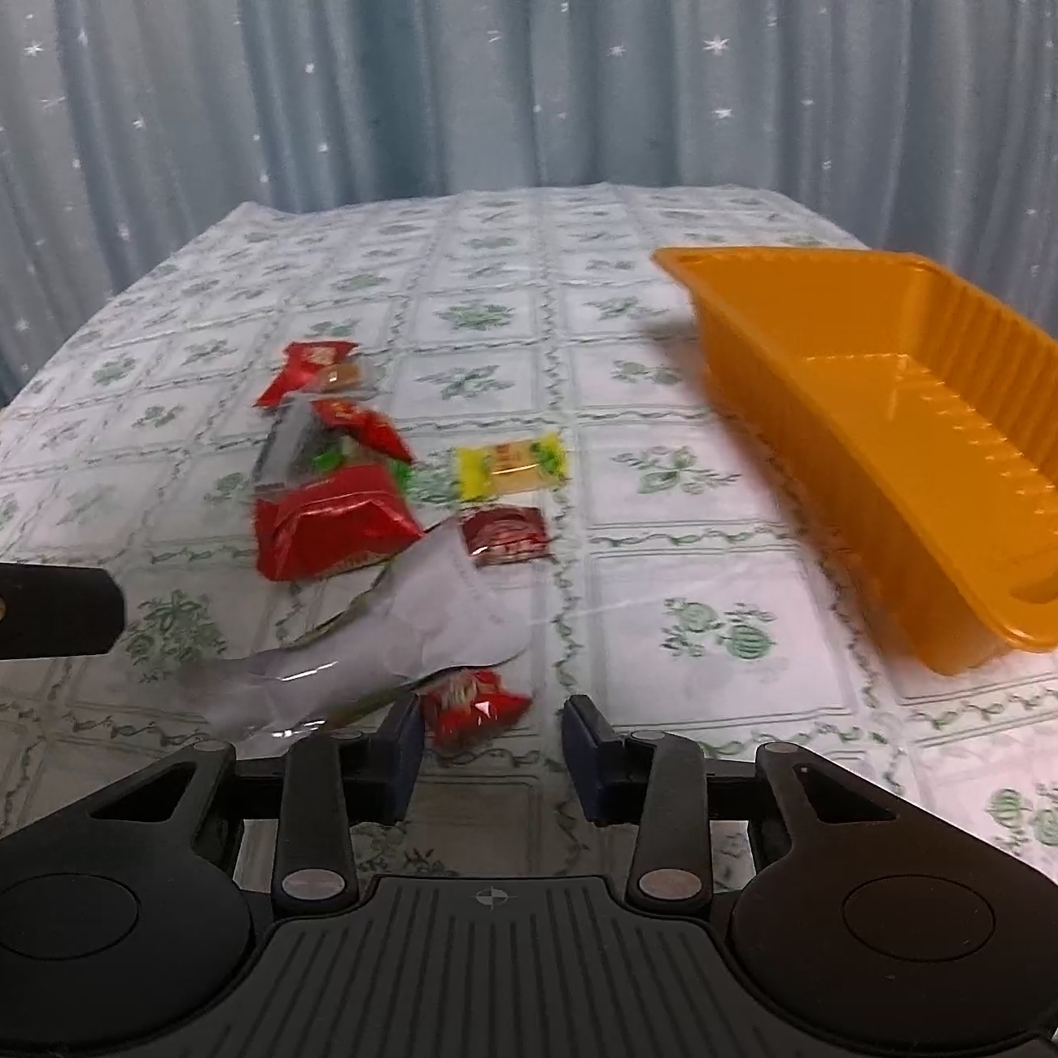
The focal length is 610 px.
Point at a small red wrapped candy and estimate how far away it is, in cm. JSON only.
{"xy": [473, 705], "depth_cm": 17.5}
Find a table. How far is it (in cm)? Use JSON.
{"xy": [734, 852], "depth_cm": 13.3}
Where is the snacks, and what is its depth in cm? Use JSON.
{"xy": [363, 505], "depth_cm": 21.8}
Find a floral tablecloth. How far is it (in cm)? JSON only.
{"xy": [656, 587], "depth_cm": 21.1}
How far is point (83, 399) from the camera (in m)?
0.397
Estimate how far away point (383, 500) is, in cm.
21.9
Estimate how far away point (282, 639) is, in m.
0.212
